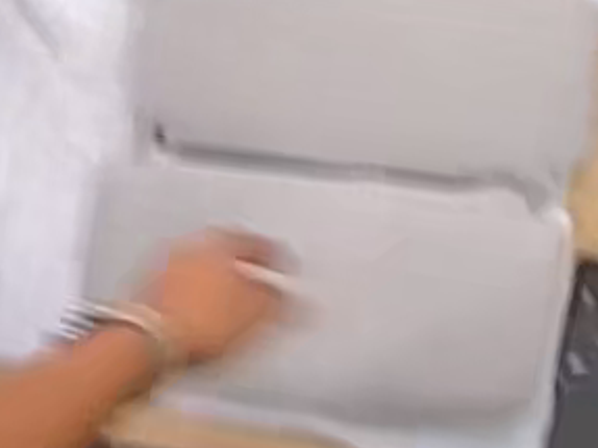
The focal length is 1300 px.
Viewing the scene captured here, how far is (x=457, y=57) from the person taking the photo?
4.646 ft

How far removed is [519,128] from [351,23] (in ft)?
0.69

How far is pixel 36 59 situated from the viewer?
1375 millimetres

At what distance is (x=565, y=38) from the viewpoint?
1407 mm

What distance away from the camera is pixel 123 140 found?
135.5cm

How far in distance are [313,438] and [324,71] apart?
1.287 ft

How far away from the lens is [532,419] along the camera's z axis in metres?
1.32

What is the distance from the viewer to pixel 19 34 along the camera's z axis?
4.527 ft

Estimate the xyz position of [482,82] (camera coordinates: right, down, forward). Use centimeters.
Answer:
(19.1, -14.9, 141.3)

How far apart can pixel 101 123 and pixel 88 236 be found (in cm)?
12.2

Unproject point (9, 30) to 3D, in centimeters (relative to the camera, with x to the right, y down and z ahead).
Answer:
(-31.1, -21.0, 138.0)

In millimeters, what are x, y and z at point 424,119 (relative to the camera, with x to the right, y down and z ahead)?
(131, -110, 1409)

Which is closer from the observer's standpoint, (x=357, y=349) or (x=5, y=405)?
(x=5, y=405)

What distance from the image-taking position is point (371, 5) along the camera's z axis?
1.42m

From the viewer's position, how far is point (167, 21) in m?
1.38

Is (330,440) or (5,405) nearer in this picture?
(5,405)

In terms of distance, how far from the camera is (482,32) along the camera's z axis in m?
1.42

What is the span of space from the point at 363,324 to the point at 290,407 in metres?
0.11

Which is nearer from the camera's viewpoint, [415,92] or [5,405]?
[5,405]

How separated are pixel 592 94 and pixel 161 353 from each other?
88.9cm

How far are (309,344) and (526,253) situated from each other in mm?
230
